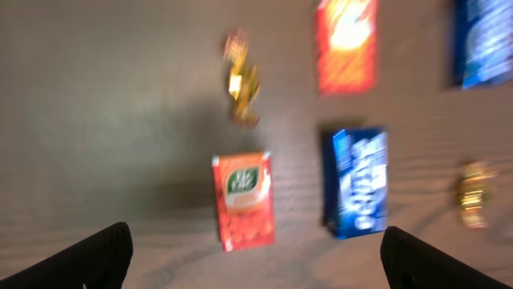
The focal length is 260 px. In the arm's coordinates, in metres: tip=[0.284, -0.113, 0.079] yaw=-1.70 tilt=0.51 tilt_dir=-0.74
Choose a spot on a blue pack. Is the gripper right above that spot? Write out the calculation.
Blue pack: at (357, 184)
Spot straight below the gripper: (224, 194)
Offset right in the picture ≈ 0.092 m
Offset up in the picture ≈ 0.004 m
Picture right, in the arm's axes = (cos(yaw), sin(yaw)) = (cos(-1.70), sin(-1.70)) = (-0.129, -0.992)
Picture up, in the arm's axes = (-sin(yaw), cos(yaw)) = (0.992, -0.129)
Move = offset right × picture right + offset up × picture up = 0.092 × (-0.129, -0.992) + 0.004 × (0.992, -0.129) = (-0.008, -0.092) m
New position = tip + move = (0.284, -0.113) + (-0.008, -0.092) = (0.276, -0.205) m
Distance to move = √((-0.008)² + (-0.092)²) = 0.092 m
Lined up (within 0.02 m)? 0.092 ≥ 0.02, so no
